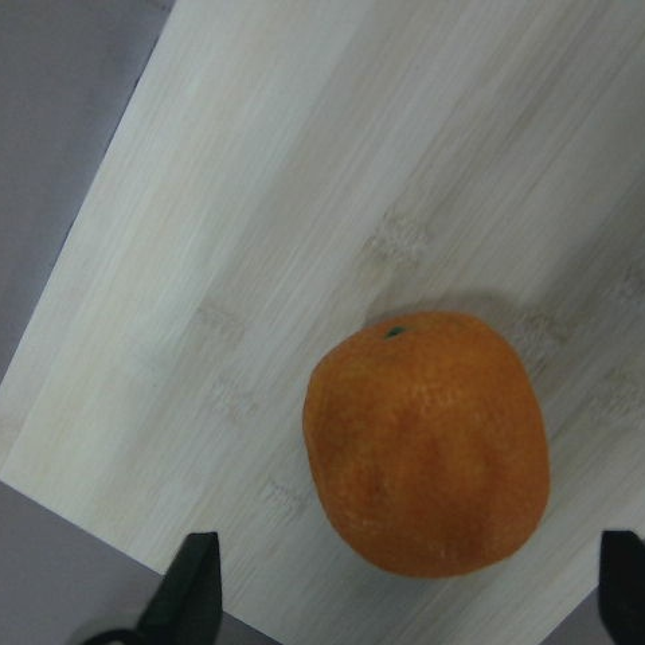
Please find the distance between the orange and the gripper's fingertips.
3 centimeters
